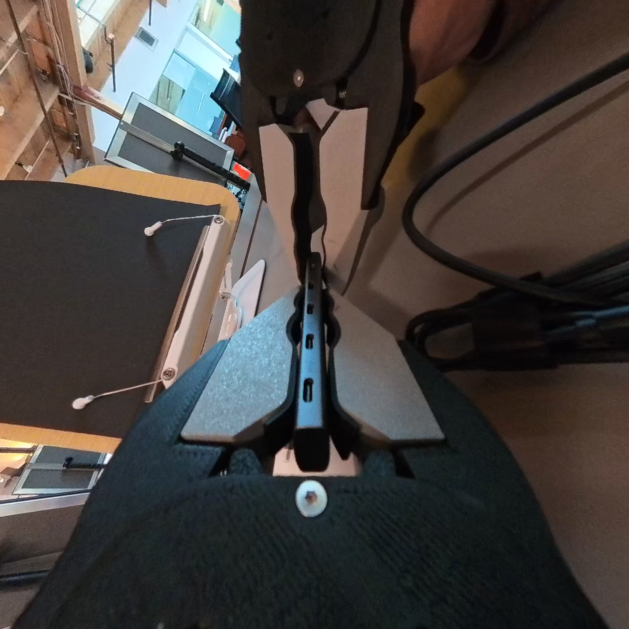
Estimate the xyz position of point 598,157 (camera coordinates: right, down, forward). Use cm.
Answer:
(11.3, -6.2, 10.5)

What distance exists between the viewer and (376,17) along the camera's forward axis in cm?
9.7

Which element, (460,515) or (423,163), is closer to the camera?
(460,515)

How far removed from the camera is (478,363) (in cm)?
10.1

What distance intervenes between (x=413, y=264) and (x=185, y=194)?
33.3 centimetres

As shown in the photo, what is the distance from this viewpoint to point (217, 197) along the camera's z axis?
1.190ft

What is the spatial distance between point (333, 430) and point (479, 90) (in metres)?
0.218

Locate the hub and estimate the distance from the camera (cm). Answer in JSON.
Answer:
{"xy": [312, 367], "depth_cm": 8.0}

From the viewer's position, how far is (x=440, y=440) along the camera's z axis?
6.4cm

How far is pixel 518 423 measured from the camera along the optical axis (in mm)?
101

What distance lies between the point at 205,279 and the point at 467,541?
0.304m

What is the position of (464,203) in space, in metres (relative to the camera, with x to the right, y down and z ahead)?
(0.085, -0.063, 0.150)

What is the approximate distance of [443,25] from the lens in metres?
0.120

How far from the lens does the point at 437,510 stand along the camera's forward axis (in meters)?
0.048

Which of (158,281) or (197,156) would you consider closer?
(158,281)

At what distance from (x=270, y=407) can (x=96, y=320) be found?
0.313 meters

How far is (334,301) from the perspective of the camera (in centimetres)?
11.8
